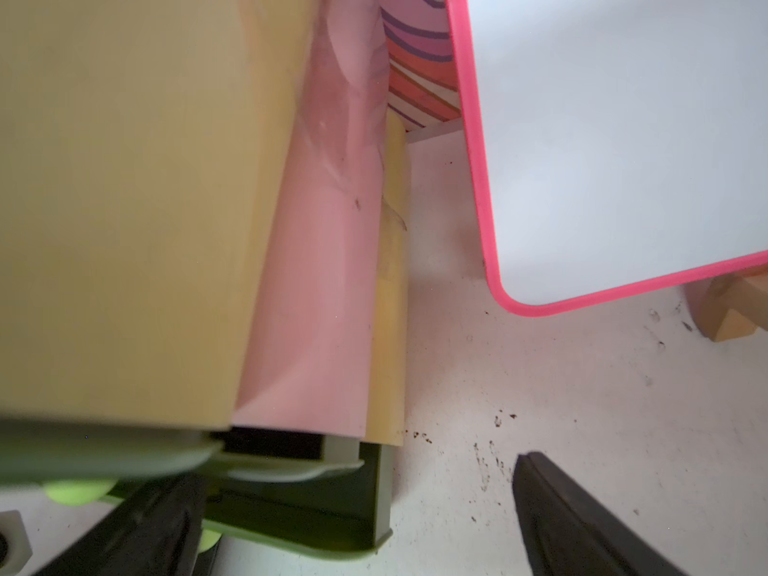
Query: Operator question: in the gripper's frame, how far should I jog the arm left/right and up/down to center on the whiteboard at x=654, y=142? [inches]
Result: 4.0 in right, then 3.1 in up
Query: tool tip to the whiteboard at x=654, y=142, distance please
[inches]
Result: 5.6 in
